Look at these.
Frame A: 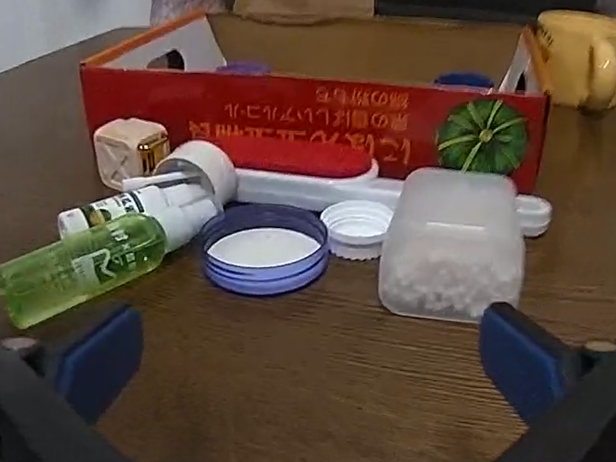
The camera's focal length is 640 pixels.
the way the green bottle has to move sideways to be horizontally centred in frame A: right.
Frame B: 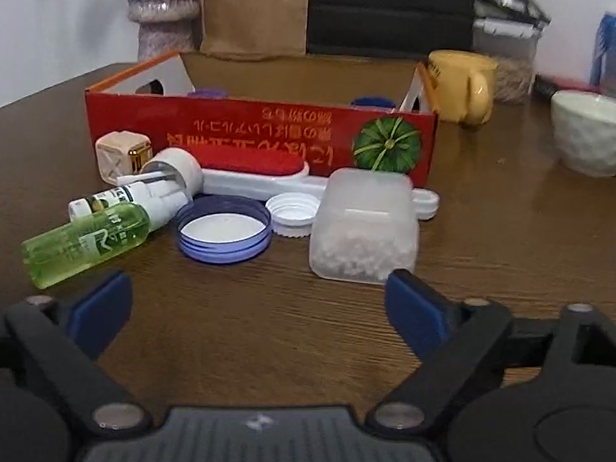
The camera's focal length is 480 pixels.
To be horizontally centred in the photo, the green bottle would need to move right.
